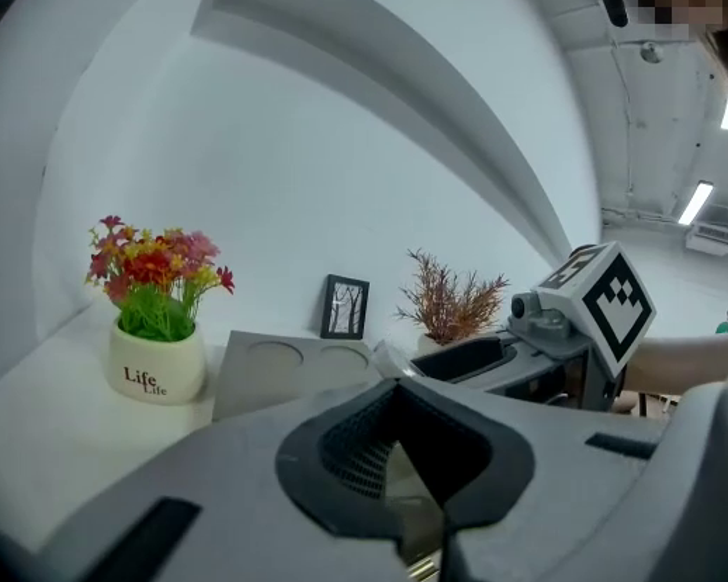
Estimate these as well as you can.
What depth does the camera see pixel (x=515, y=264) at? Tell me briefly. -> Around 98.6 centimeters.
Pixel (x=316, y=162) is how far from the camera? Tell me briefly. -> Approximately 42.6 centimeters.
I'm wondering how far pixel (x=278, y=401) is from pixel (x=257, y=257). Answer in a sentence. -> The distance is about 31.6 centimeters.
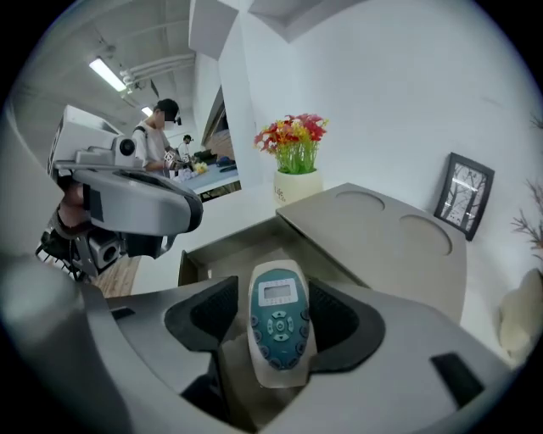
What depth does the camera see pixel (x=343, y=200) at? Tell me briefly. -> Around 19.4 centimeters.
Pixel (x=277, y=313) is how far from the camera? Tell me briefly. -> Approximately 9.2 centimeters.
I'm wondering how far pixel (x=344, y=219) is from pixel (x=228, y=264). Answer in a sentence. -> The distance is about 17.0 centimeters.
